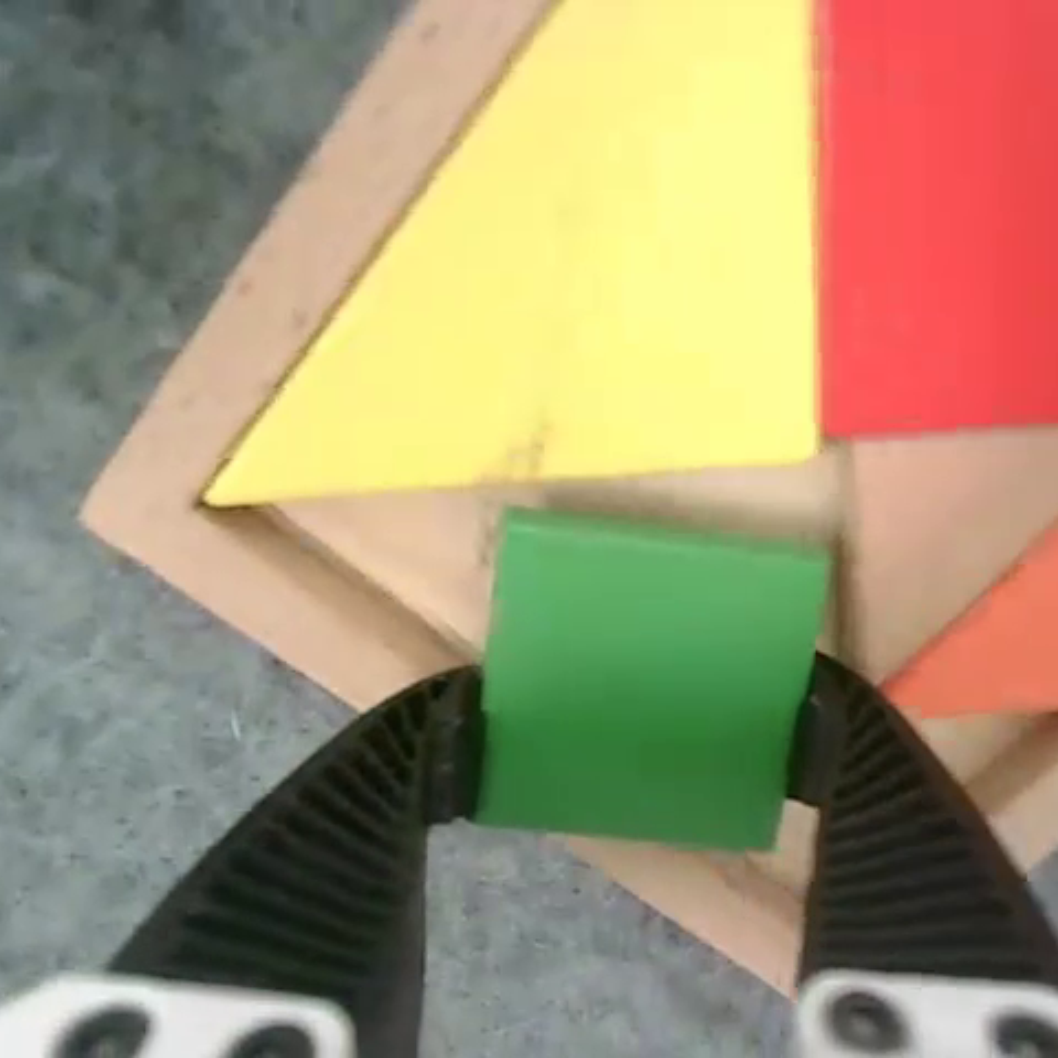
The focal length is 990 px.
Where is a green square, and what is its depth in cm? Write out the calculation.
Pixel: (651, 651)
Edges: (486, 664), (799, 703)
Size in pixels = √((799 − 486)² + (703 − 664)²) = 315 px
Physical size ≈ 3.5 cm
Distance from the camera = focal length × physical size ÷ size in pixels = 990 × 3.5 ÷ 315 = 11.0 cm
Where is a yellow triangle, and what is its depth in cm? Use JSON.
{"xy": [587, 307], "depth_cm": 10.3}
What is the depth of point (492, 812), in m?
0.12
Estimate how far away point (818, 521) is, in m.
0.12
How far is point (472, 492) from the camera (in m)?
0.12
